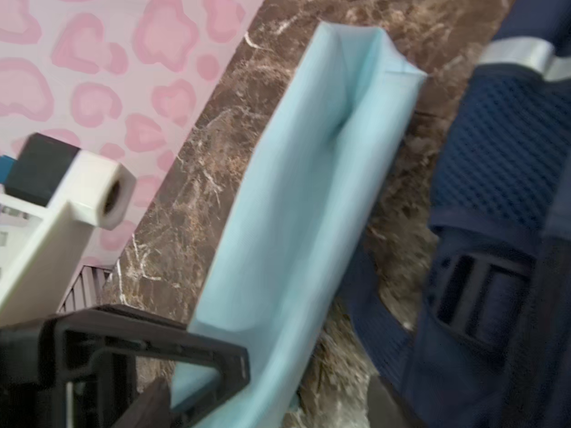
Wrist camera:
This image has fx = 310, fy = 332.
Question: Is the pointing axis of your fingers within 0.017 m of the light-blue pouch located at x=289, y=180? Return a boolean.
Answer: False

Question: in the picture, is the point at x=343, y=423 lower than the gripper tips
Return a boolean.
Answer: True

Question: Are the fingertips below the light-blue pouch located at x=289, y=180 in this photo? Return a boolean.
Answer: True

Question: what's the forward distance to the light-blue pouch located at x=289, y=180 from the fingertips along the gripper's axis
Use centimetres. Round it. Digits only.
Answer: 7

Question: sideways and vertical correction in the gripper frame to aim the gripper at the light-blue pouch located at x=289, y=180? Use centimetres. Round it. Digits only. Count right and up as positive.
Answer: [1, 3]

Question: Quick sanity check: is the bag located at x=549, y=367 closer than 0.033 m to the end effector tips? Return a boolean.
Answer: False

